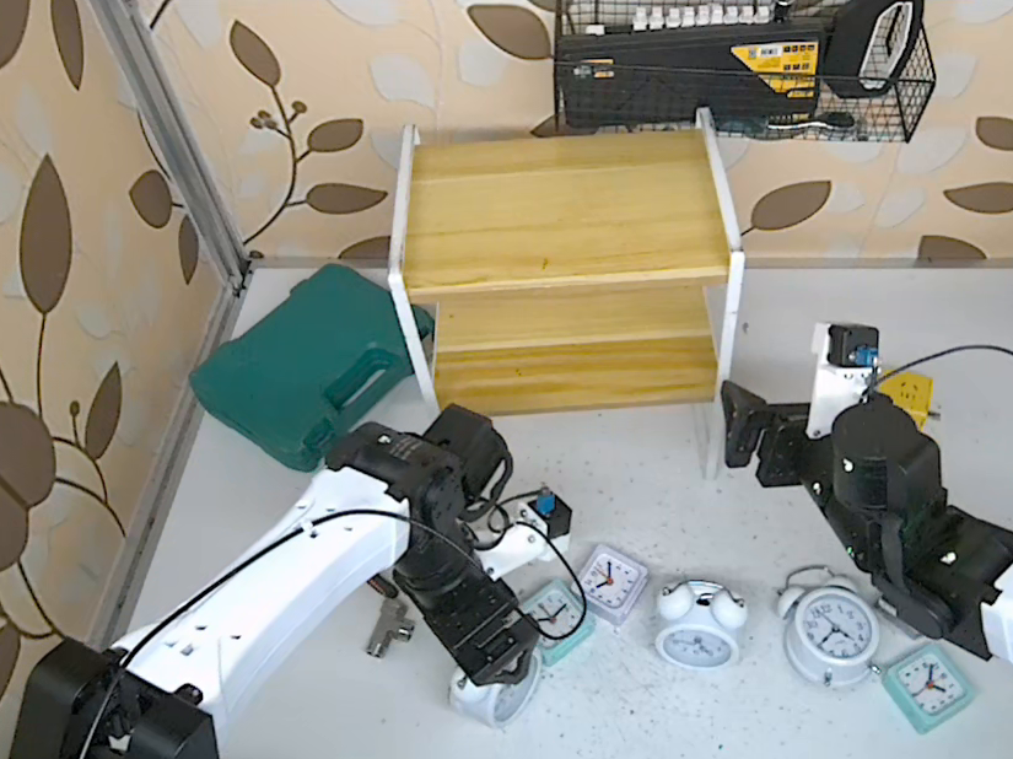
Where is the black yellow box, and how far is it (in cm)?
(650, 74), 84.6 cm
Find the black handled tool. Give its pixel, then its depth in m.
(857, 15), 0.852 m
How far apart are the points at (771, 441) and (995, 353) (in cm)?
17.8
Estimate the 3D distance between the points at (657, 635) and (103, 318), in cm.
68.0
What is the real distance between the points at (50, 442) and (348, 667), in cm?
36.7
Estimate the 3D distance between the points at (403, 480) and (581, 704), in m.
0.39
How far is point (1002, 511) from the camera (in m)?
0.63
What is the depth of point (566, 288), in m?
0.76
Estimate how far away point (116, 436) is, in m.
1.00
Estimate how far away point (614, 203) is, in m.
0.81
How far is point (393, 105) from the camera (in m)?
1.07
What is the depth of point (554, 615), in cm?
89.3
